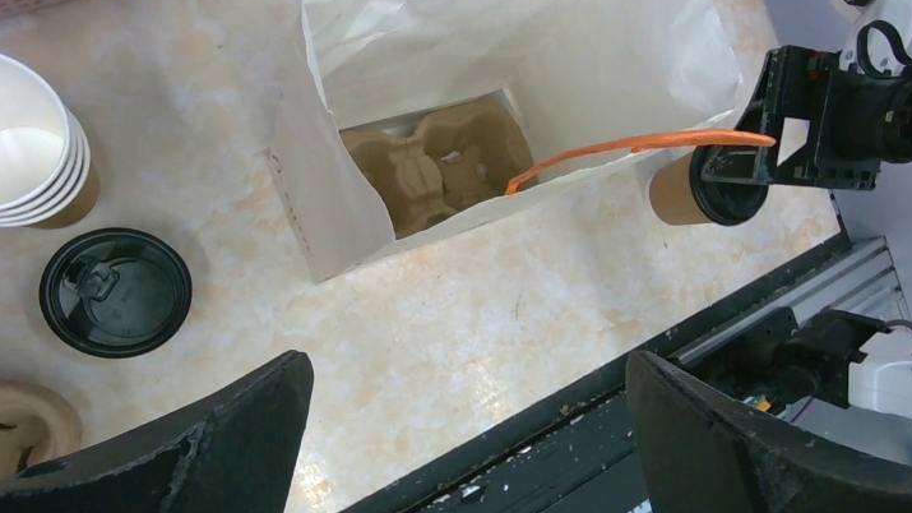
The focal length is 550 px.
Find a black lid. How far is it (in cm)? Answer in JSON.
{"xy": [117, 277], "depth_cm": 39.5}
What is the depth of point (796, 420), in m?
0.67
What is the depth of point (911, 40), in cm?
39.7
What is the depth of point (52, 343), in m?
0.40
